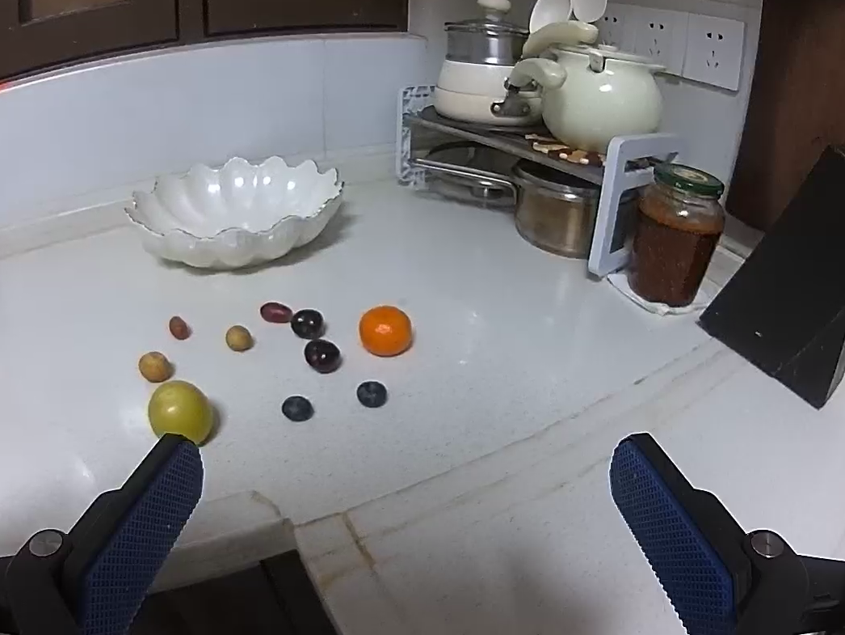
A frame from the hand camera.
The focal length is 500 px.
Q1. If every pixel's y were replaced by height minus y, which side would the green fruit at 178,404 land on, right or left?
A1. Left.

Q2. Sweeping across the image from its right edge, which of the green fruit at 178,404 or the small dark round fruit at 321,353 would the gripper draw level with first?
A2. The small dark round fruit.

